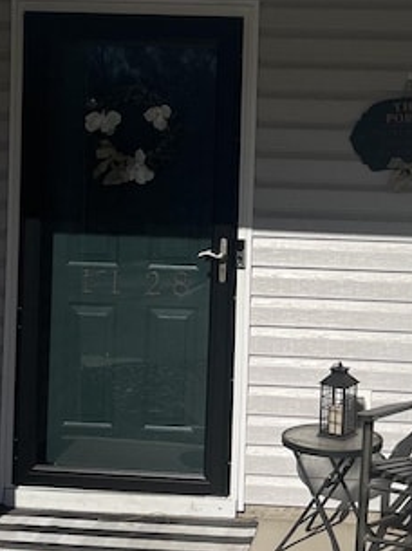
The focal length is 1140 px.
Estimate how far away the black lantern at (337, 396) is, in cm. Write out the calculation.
Endpoints: (340, 362), (339, 438)
Real size ≈ 27.5 cm
Size in the image = sqrt((340 - 339)^2 + (438 - 362)^2) = 76 px
Depth = focal length * real size / size in the image = 1140 * 27.5 / 76 = 412.5 cm
